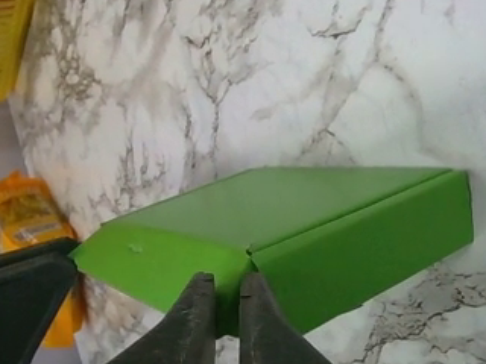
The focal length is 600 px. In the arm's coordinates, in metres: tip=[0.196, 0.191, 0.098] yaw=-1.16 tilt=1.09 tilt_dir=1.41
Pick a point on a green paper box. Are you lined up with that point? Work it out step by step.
Green paper box: pixel (334, 234)
Spot straight below the gripper: (334, 258)
Offset right in the picture ≈ -0.002 m
Offset up in the picture ≈ 0.006 m
Picture right, in the arm's axes = (cos(yaw), sin(yaw)) = (cos(-1.16), sin(-1.16)) = (0.399, -0.917)
Picture up, in the arm's axes = (-sin(yaw), cos(yaw)) = (0.917, 0.399)
Move = offset right × picture right + offset up × picture up = -0.002 × (0.399, -0.917) + 0.006 × (0.917, 0.399) = (0.005, 0.004) m
New position = tip + move = (0.196, 0.191) + (0.005, 0.004) = (0.201, 0.195) m
Length of the move = √(0.005² + 0.004²) = 0.006 m
Lined up (within 0.02 m)? 0.006 < 0.02, so yes
